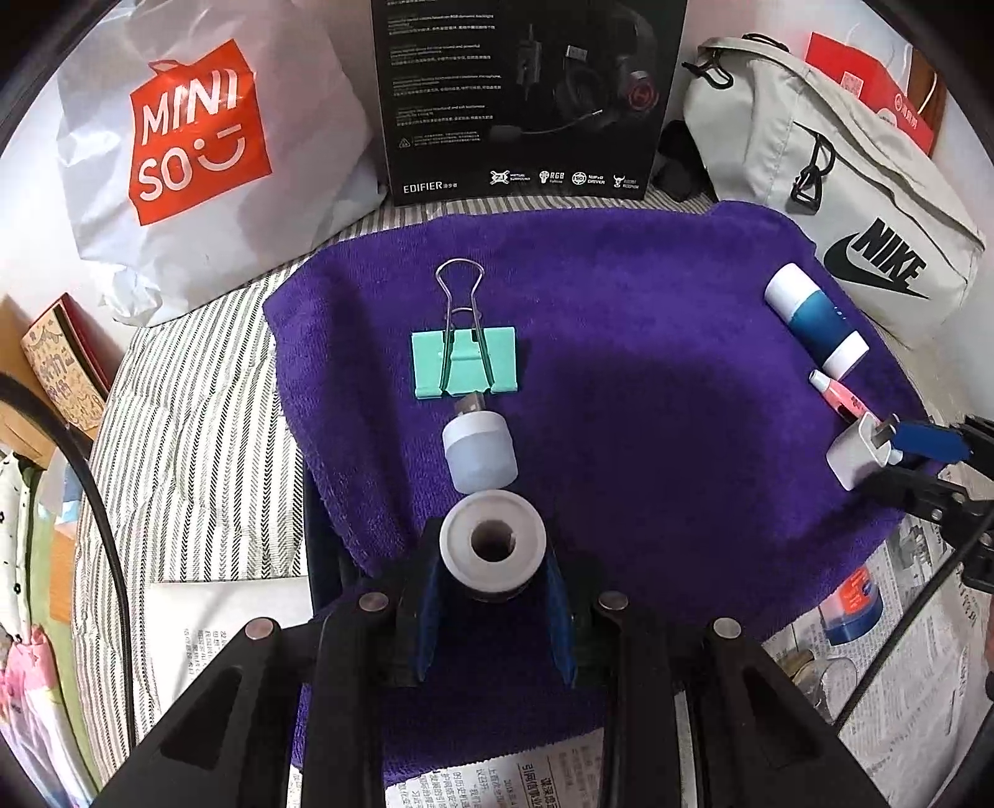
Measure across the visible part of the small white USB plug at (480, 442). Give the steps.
Physical size ≈ 2.2 cm
Edges: (444, 452), (509, 434)
Apparent size = √((509 - 444)² + (452 - 434)²) = 67 px
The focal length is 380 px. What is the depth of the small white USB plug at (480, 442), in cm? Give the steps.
Distance from the camera = focal length × physical size / apparent size = 380 × 2.2 / 67 = 12.5 cm
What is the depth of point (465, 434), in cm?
12.2
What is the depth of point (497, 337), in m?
0.146
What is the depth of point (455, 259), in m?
0.169
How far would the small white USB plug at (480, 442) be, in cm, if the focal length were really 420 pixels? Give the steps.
Distance from the camera = focal length × physical size / apparent size = 420 × 2.2 / 67 = 13.8 cm
